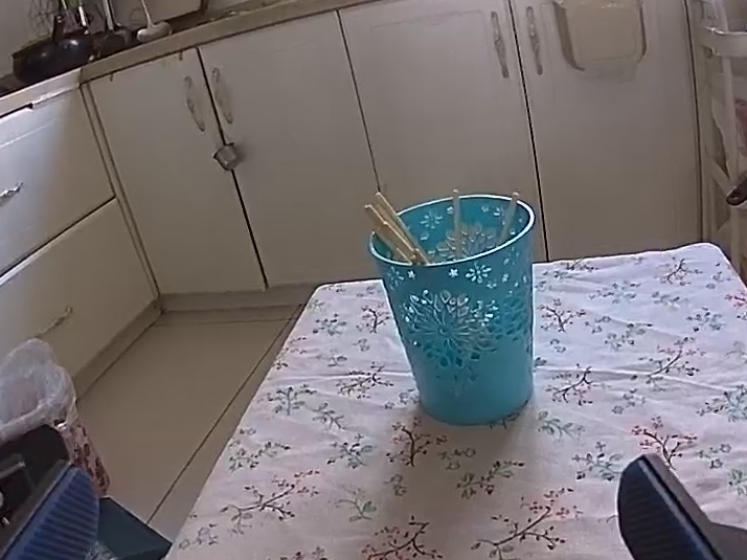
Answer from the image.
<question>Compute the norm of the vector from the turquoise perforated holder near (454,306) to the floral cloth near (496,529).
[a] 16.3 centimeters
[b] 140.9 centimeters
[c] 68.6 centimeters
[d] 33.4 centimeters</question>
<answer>a</answer>
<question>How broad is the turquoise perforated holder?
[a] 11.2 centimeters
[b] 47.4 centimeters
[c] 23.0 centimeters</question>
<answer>a</answer>
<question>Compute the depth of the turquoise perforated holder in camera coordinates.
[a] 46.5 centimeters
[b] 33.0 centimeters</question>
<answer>a</answer>
